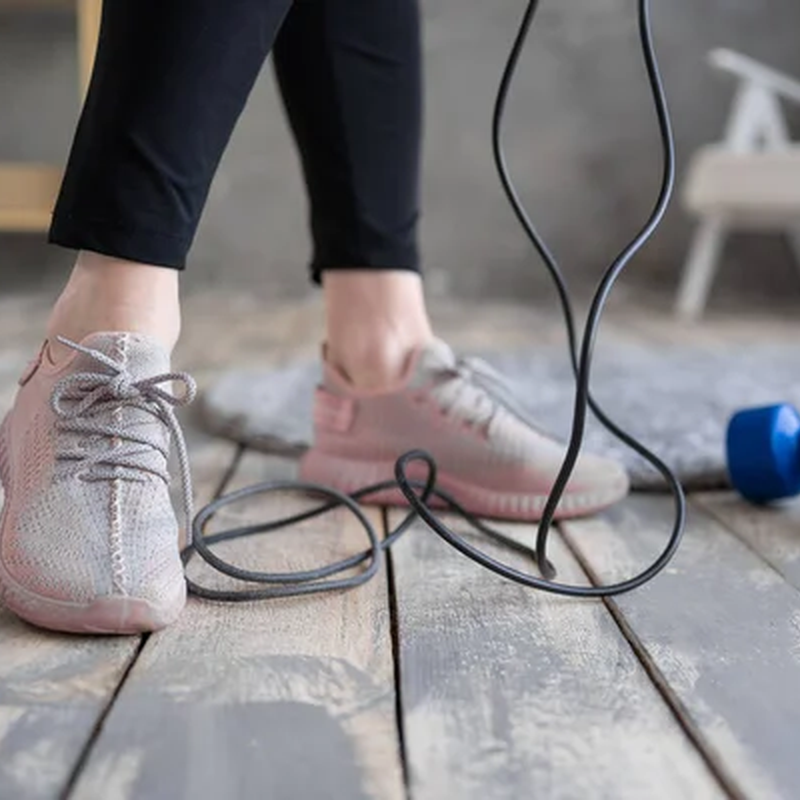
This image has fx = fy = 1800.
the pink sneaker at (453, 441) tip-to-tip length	0.231 m
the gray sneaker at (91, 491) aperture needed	0.113 m
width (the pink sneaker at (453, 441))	0.093 m
